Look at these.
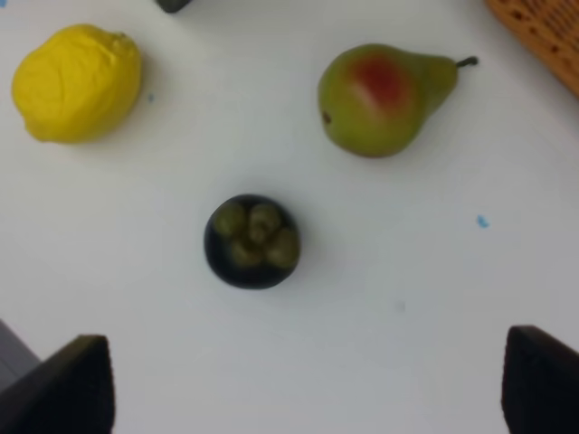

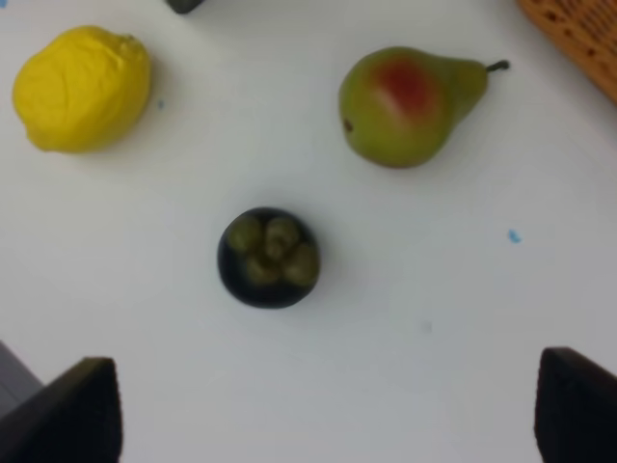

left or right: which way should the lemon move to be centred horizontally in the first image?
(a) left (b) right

(b) right

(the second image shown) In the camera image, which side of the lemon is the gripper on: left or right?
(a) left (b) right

(b) right

